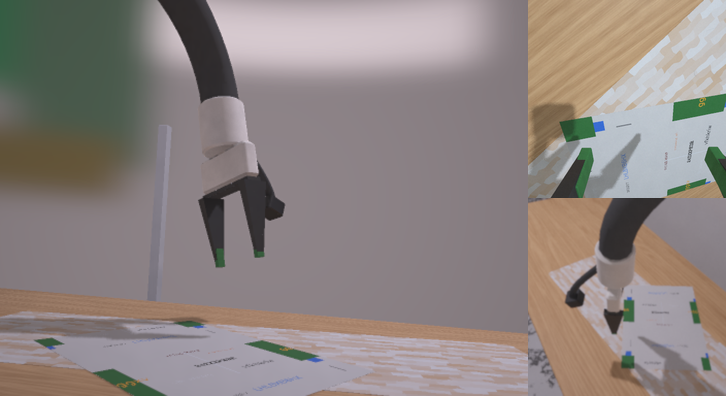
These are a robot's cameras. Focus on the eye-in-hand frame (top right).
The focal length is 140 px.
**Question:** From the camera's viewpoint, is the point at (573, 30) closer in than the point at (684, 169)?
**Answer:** yes

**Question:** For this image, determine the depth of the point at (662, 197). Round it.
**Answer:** 28 cm

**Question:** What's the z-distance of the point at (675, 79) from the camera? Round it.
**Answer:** 17 cm

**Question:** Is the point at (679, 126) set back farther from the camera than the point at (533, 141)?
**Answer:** yes

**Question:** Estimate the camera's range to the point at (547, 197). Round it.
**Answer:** 22 cm

